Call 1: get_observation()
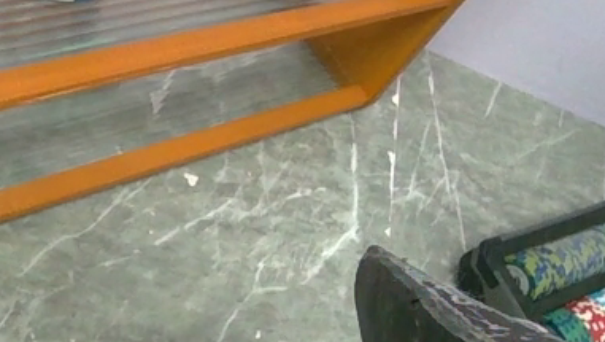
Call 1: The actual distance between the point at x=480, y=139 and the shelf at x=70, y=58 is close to 47.7 cm.
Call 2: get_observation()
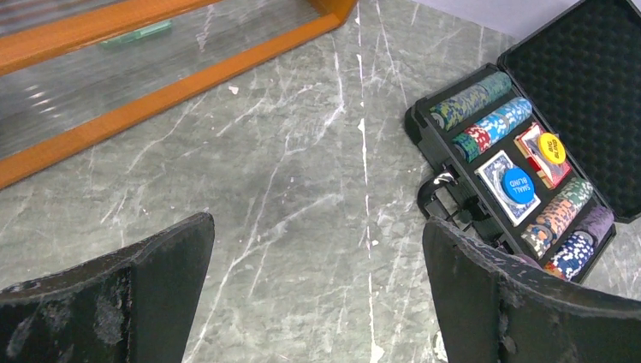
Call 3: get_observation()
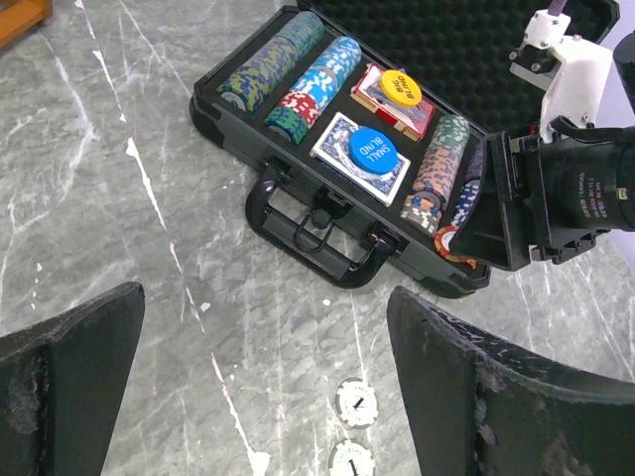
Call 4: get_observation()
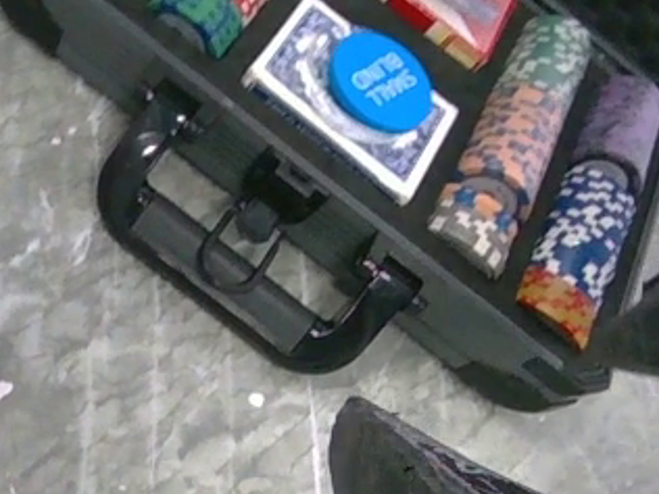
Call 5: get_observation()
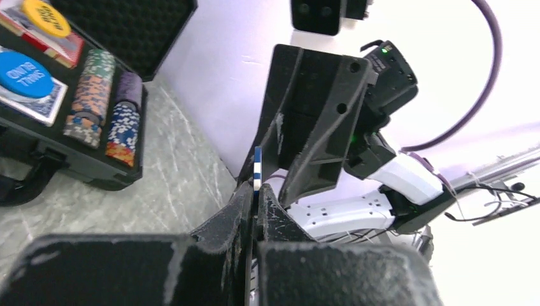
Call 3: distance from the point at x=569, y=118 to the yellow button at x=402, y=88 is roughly 19.7 cm
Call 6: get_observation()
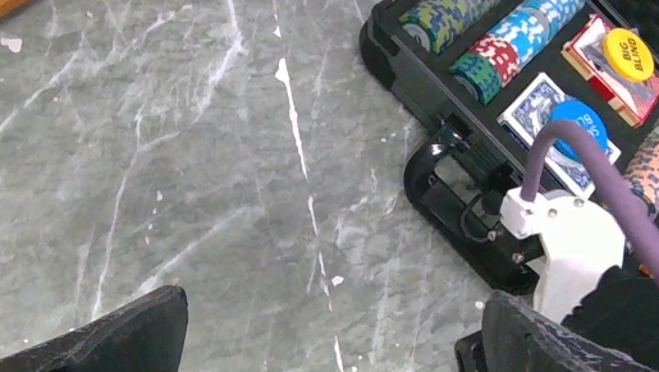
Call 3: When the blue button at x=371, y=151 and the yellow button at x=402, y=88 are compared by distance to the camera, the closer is the blue button.
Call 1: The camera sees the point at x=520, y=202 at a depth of 70.9 cm.
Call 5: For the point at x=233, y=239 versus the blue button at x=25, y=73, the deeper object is the blue button at x=25, y=73.
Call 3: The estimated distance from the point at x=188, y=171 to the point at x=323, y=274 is 16.1 cm.
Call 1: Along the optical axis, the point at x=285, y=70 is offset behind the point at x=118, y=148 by 12.6 cm.
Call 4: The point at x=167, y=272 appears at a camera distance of 38.4 cm.
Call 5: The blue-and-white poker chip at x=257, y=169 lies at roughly 13.8 cm from the camera.
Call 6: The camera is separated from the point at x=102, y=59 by 38.5 cm.
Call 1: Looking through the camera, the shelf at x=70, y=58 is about 36.9 cm away.
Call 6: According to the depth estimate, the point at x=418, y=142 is 44.3 cm from the camera.
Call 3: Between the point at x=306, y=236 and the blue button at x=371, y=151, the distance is 10.0 cm.
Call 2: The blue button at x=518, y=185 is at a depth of 47.9 cm.
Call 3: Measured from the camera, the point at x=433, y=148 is 46.5 cm away.
